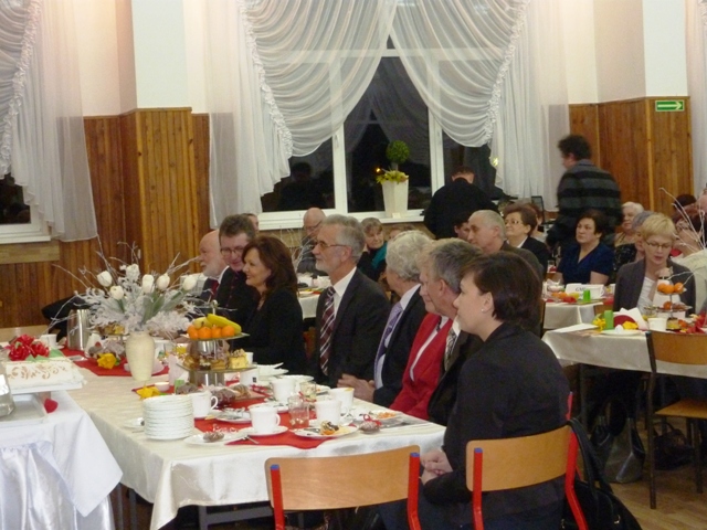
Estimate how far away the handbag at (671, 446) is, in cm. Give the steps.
Edges: (667, 422), (667, 470)
Actual size ≈ 24.8 cm
Size in pixels = 470 − 422 = 48 px
Focal length ≈ 1370 px
Distance = focal length × actual size ÷ size in pixels = 1370 × 24.8 ÷ 48 = 707.8 cm
